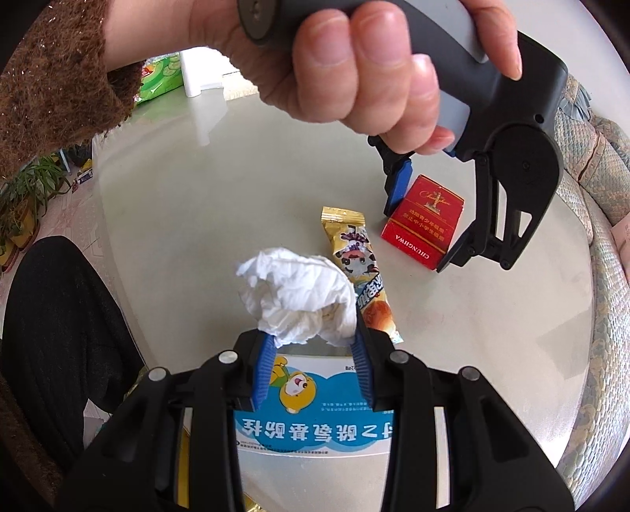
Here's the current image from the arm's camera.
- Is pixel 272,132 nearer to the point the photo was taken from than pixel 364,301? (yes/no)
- No.
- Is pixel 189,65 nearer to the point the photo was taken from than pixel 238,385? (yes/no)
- No.
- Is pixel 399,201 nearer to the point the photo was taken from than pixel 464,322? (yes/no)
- No.
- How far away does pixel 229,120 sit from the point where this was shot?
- 32.0 centimetres or so.
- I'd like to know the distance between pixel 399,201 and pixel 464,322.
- Somewhere around 12.2 centimetres.
